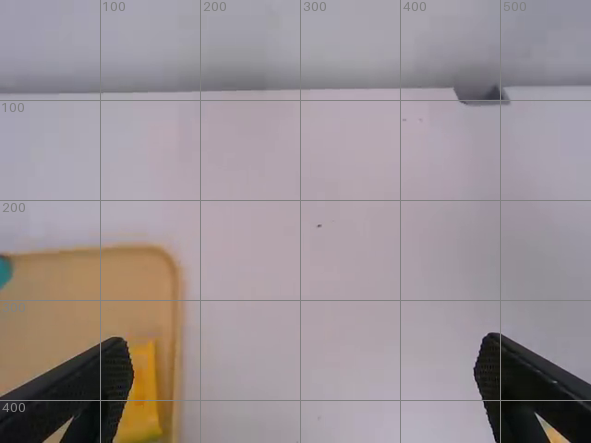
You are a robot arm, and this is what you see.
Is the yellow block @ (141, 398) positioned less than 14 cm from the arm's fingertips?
no
